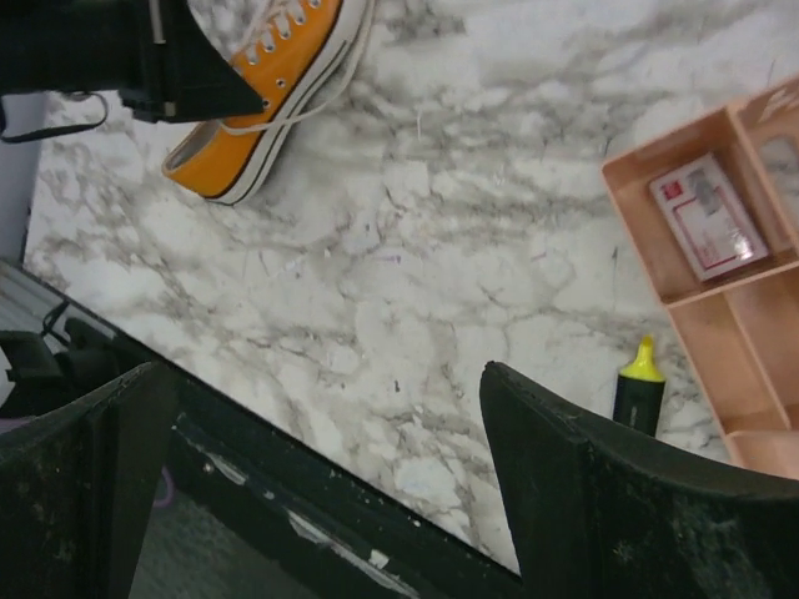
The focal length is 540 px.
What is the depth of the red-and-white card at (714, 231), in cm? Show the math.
Real size ≈ 6.9 cm
Edges: (680, 167), (735, 269)
Apparent size = sqrt((735 - 680)^2 + (269 - 167)^2) = 116 px
Distance from the camera = focal length * real size / apparent size = 540 * 6.9 / 116 = 32.1 cm
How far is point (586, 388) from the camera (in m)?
0.380
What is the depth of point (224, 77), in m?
0.400
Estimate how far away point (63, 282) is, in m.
0.709
